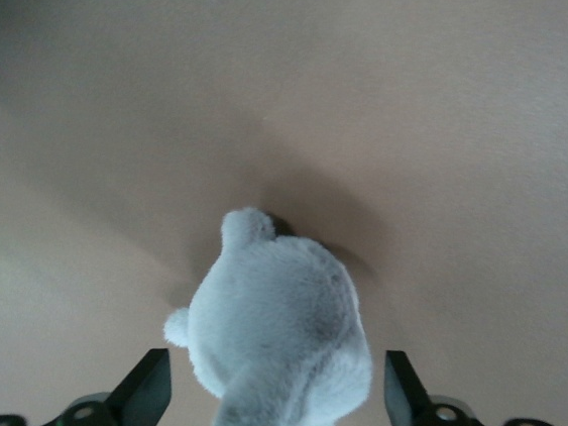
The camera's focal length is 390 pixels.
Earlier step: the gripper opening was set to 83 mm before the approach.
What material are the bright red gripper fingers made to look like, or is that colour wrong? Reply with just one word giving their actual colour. Black
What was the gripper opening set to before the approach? The gripper opening was set to 83 mm.
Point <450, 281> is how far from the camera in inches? 7.2
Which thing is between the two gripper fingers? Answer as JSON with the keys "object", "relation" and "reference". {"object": "fuzzy plush toy", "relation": "between", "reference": "gripper fingers"}
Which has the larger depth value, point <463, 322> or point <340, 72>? point <463, 322>
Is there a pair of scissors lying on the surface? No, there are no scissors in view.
